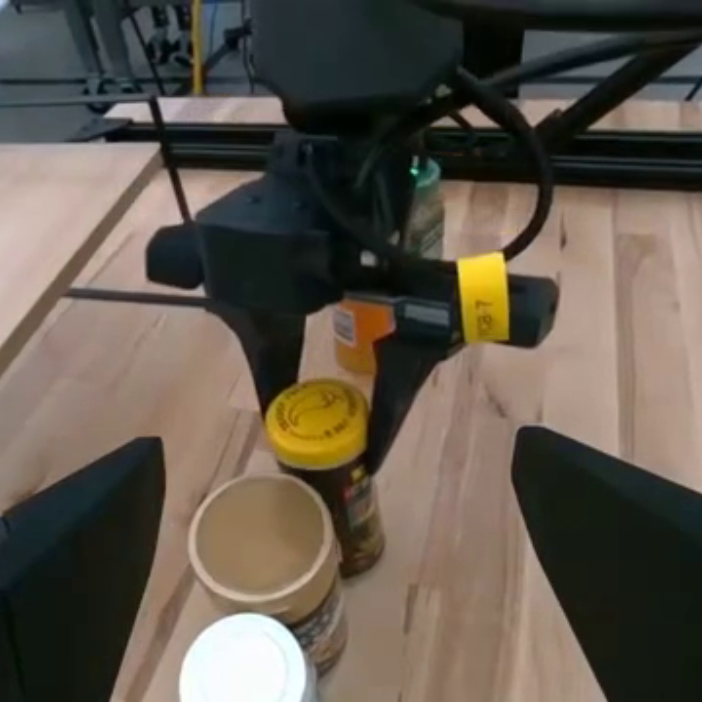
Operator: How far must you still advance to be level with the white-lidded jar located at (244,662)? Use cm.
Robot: 7.4cm
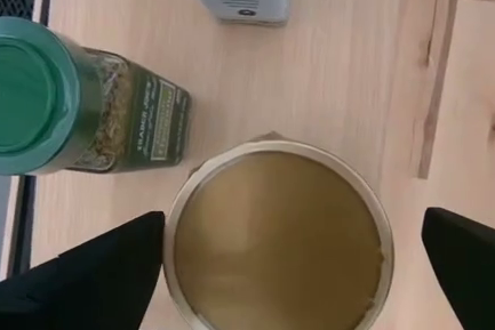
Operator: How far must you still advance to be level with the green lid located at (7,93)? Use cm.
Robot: 0.6cm
